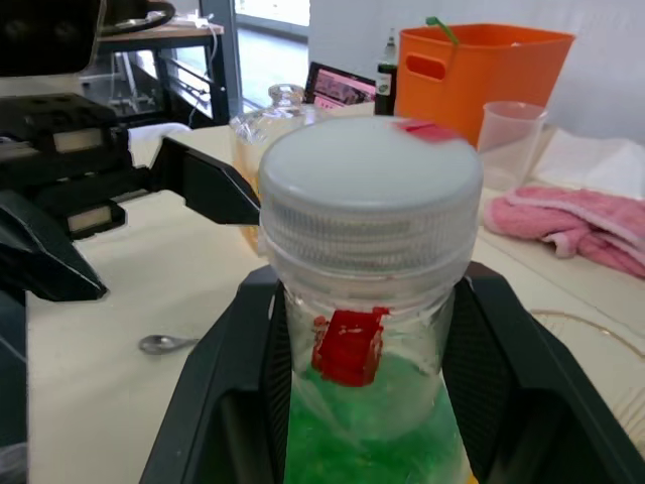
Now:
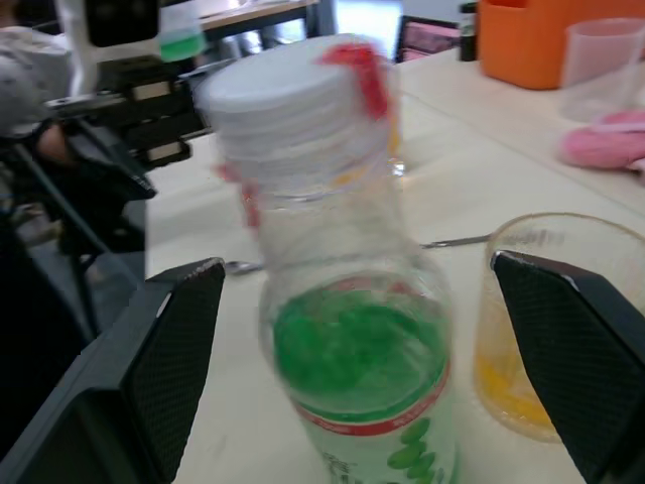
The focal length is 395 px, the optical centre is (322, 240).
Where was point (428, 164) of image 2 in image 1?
hidden
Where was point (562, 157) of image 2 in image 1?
[488, 225]
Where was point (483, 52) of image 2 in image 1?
[400, 112]
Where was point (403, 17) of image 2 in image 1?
[313, 63]
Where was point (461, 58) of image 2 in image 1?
[376, 112]
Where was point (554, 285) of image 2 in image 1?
on the gripper
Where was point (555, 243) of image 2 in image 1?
hidden
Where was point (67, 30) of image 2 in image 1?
out of view
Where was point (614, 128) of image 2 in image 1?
[531, 203]
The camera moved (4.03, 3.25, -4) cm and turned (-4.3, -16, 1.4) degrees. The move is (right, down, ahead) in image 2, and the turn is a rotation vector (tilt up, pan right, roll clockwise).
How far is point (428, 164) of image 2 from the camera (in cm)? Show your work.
In image 1: hidden, so can't triangulate
Depth by eye ≈ 43.3 cm
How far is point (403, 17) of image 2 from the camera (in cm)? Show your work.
In image 1: (313, 63)
Lens distortion: small
Without the rotation = (313, 63) rotated by (4.3, 16, -1.4) degrees = (422, 18)
Shift in x = 422 - 403 = 19 px
Pixels from centre = 422 - 322 = 100 px
Depth = (focal length × move right - pixels from centre × move ahead) / shift = (395 × 4.03 - 100 × (-4)) / 19 = (1591.85 - (-400)) / 19 = 1991.85 / 19 = 104.8 cm
